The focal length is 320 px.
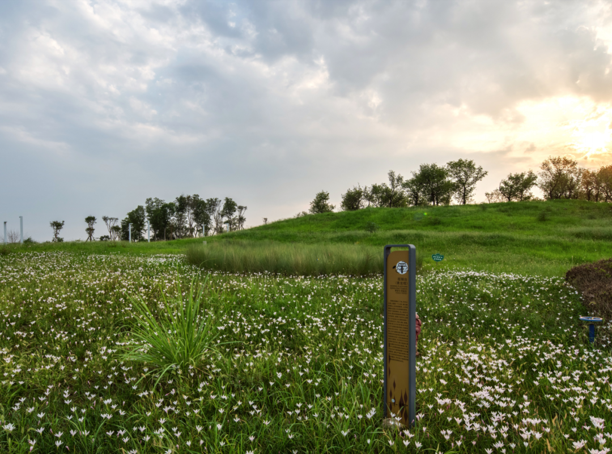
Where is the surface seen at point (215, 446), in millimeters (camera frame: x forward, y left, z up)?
(2561, 725, -1760)

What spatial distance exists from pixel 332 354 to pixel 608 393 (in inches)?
126

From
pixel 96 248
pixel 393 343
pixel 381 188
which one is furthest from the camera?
pixel 381 188

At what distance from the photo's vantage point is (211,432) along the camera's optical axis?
284cm

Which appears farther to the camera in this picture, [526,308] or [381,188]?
[381,188]

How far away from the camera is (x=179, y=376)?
3.84 metres

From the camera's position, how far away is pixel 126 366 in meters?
4.27

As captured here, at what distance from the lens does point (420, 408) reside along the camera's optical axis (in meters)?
3.15

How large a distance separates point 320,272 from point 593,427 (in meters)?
9.19

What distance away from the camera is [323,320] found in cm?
602

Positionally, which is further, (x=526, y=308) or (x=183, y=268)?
(x=183, y=268)

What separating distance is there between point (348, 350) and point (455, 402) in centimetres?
191

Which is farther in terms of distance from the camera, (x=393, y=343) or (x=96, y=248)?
(x=96, y=248)

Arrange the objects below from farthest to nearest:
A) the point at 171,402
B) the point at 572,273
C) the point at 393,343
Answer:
1. the point at 572,273
2. the point at 171,402
3. the point at 393,343

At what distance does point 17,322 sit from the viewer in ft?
19.4

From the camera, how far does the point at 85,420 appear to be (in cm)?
317

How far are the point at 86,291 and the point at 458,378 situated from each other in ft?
26.0

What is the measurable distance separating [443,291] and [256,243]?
1233 centimetres

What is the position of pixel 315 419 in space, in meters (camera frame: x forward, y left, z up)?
(2.98, -0.09, -1.80)

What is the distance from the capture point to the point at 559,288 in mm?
8656

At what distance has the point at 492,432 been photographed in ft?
8.70

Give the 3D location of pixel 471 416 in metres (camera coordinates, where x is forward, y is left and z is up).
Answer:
(2.85, -1.48, -1.69)

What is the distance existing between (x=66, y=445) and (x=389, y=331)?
122 inches
